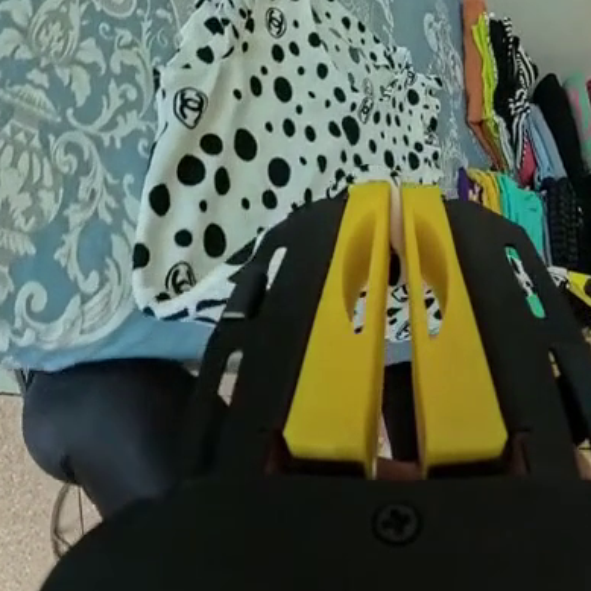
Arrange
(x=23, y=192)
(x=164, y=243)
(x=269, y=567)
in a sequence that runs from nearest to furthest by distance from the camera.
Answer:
1. (x=269, y=567)
2. (x=23, y=192)
3. (x=164, y=243)

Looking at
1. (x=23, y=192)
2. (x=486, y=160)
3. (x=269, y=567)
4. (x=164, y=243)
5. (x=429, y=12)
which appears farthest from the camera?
(x=486, y=160)

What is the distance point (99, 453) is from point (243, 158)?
30.2 cm

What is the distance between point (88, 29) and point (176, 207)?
169mm

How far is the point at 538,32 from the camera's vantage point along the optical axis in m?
1.196

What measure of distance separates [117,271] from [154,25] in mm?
225

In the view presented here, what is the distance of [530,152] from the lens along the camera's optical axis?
1.348 metres

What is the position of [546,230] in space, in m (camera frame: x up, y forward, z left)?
(0.186, 1.190, -0.797)

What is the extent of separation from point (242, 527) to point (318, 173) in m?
0.473

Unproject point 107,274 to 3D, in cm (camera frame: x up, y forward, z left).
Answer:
(1.1, 31.4, 14.3)

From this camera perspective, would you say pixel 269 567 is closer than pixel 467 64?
Yes

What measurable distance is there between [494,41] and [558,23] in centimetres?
49.7

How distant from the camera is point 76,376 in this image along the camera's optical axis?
0.344 metres

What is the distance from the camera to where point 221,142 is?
0.395m

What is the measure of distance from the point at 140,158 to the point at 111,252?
8.4 cm

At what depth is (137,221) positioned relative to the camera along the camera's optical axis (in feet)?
1.110

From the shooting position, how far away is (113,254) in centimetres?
31.9

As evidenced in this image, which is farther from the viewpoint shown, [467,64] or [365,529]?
[467,64]

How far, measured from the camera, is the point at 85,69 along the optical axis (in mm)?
296

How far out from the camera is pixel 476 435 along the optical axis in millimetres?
65

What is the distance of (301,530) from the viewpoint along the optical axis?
0.182 ft

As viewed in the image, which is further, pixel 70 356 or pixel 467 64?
pixel 467 64

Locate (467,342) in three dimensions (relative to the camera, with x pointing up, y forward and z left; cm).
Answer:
(-1.0, 7.6, -3.2)
